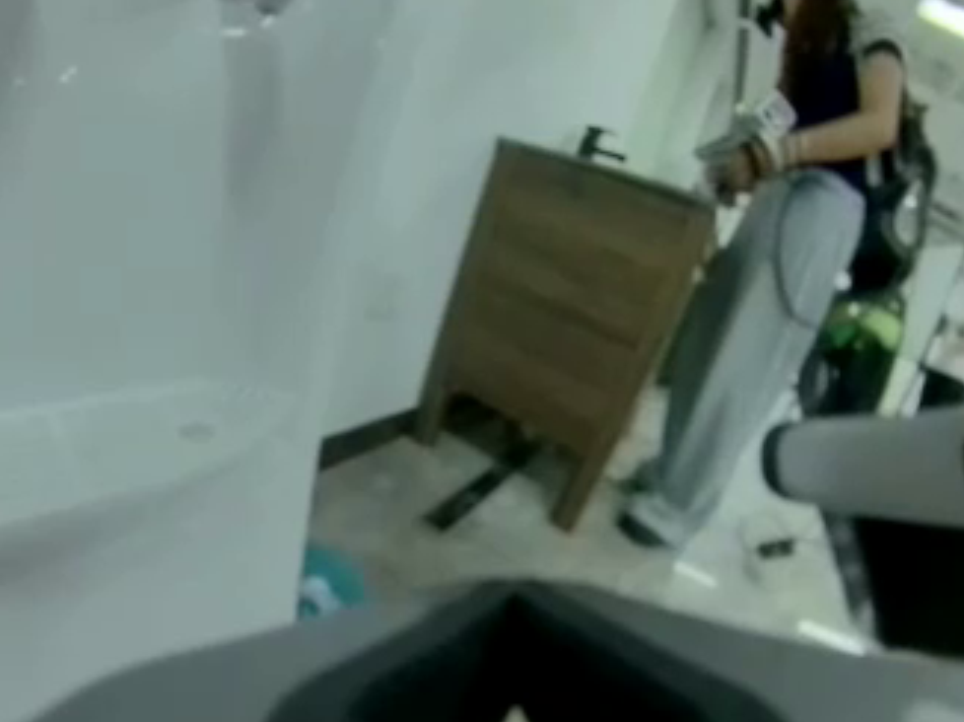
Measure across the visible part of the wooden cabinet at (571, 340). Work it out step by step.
Actual size ≈ 45.1 cm
Edge pixels: (449, 298), (651, 368)
Apparent size = √((651 − 449)² + (368 − 298)²) = 214 px
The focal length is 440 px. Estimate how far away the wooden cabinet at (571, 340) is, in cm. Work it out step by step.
Distance from the camera = focal length × actual size ÷ apparent size = 440 × 45.1 ÷ 214 = 92.7 cm
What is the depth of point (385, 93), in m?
0.20
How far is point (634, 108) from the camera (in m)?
1.40
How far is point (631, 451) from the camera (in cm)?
148.3
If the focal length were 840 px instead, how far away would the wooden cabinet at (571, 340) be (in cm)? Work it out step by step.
Distance from the camera = focal length × actual size ÷ apparent size = 840 × 45.1 ÷ 214 = 177.0 cm
